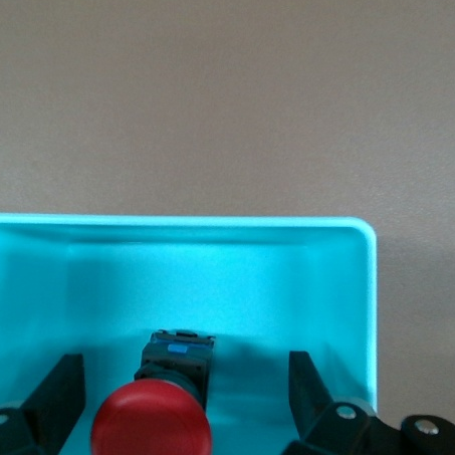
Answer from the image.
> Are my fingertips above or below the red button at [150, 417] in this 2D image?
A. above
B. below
A. above
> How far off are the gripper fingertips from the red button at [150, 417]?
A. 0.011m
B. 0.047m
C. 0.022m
B. 0.047m
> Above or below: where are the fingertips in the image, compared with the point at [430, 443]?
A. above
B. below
A. above
